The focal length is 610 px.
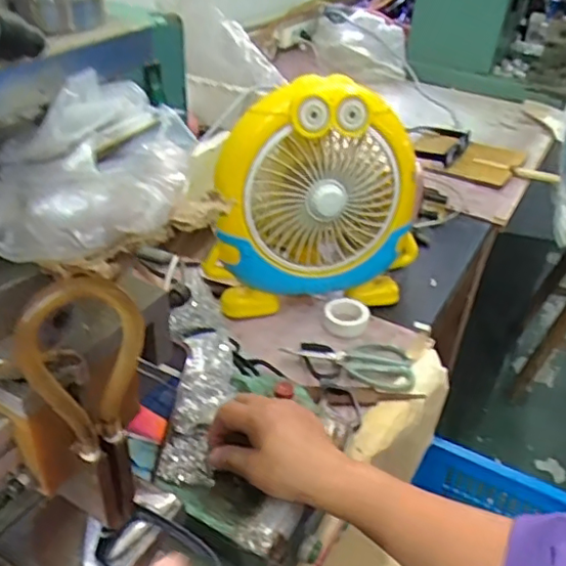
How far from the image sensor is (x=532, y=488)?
3.319 feet

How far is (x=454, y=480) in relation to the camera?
105.0cm

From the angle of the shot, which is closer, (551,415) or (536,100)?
(536,100)

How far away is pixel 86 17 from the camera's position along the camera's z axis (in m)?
0.23

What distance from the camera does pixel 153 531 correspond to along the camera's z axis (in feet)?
1.05

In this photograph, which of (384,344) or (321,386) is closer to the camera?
(321,386)

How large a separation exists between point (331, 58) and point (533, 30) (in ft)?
1.81

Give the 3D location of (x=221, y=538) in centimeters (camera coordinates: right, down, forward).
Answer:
(-4.5, 18.8, 44.7)

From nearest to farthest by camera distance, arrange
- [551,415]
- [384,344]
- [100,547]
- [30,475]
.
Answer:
1. [30,475]
2. [100,547]
3. [384,344]
4. [551,415]

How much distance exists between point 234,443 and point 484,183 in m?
0.83

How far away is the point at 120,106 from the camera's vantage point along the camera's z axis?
8.38 inches

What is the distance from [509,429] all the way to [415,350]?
108.8 centimetres

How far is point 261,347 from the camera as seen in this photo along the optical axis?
710 millimetres

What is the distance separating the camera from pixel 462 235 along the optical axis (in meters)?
0.98

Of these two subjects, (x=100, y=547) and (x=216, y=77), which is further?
(x=216, y=77)

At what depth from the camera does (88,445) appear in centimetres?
27.1

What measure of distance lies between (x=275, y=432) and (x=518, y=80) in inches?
56.59

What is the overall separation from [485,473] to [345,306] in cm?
47.0

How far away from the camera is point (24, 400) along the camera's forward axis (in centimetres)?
24.4

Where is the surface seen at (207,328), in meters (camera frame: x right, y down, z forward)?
(-0.089, 0.053, 0.718)

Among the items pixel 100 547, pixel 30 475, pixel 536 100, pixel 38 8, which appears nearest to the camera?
pixel 38 8

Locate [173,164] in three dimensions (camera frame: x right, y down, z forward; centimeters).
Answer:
(-3.9, -4.2, 21.9)

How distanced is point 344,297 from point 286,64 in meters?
1.20
